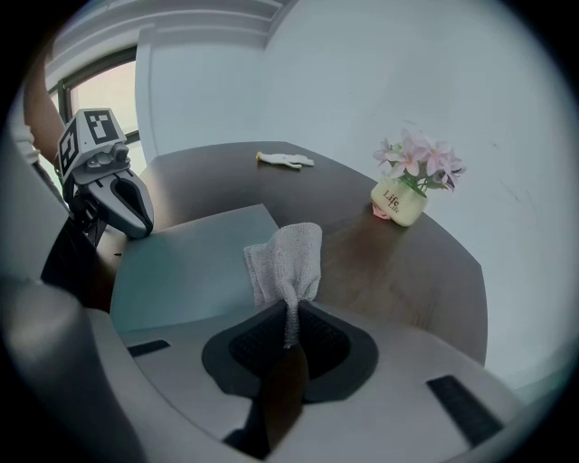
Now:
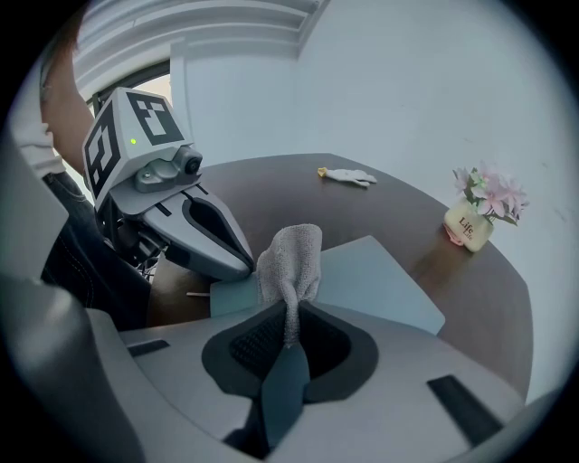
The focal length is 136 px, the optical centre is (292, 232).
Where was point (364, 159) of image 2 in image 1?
[313, 146]
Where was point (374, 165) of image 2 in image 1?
[318, 151]
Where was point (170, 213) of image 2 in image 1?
[102, 186]
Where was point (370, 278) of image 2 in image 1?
[240, 234]
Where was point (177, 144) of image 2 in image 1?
[113, 142]
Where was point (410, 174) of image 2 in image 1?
[353, 159]
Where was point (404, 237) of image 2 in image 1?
[310, 207]
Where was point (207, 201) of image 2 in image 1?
[130, 180]
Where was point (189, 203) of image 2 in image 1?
[116, 181]
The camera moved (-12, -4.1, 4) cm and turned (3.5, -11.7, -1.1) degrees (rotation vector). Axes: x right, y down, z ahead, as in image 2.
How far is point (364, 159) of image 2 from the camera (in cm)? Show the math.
Match in image 1: (313, 146)
Lens distortion: too large to triangulate
Estimated depth ≈ 64.5 cm
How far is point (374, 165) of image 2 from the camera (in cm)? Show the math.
Match in image 1: (318, 151)
Lens distortion: too large to triangulate
Estimated depth ≈ 60.3 cm
